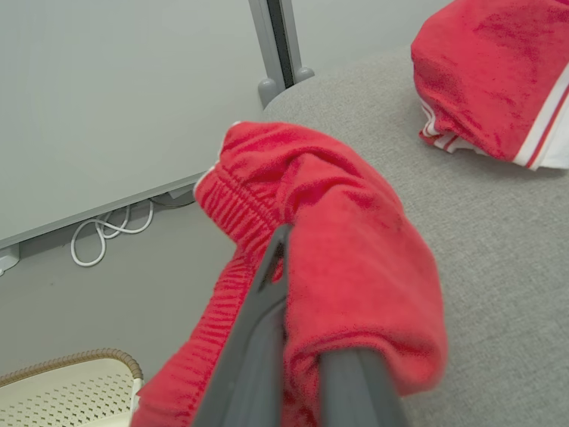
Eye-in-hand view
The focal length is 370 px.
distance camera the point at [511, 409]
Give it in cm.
16.3 cm.
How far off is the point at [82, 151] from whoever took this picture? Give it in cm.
73.8 cm.
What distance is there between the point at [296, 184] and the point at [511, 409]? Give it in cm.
15.7 cm.
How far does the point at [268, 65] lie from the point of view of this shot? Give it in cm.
73.0 cm.
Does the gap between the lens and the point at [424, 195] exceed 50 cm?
No.
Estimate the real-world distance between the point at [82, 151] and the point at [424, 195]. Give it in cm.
70.0 cm.
